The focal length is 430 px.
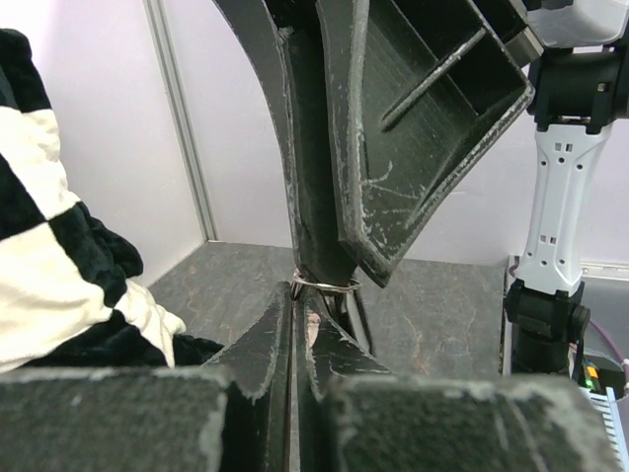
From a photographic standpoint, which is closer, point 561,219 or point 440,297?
point 561,219

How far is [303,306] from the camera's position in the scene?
117 mm

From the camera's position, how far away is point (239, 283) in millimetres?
895

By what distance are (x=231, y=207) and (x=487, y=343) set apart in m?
0.69

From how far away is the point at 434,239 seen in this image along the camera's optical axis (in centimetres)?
90.7

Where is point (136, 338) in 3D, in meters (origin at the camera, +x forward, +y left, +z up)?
(0.548, 0.233, -0.134)

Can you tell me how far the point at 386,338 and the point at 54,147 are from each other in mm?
579

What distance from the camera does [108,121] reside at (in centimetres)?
83.9

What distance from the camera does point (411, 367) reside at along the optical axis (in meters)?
0.63

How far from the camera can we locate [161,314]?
65.8 centimetres

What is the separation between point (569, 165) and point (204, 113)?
78.5cm

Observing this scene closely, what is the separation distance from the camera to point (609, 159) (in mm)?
718

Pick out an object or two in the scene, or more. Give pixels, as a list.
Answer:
- keyring (327, 286)

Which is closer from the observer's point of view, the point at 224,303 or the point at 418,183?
the point at 418,183

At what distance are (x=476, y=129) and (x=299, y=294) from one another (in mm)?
71

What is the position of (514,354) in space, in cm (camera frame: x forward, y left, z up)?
(60.0, -27.9, -16.5)

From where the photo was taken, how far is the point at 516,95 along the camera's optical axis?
12.6 centimetres

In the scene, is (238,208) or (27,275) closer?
(27,275)
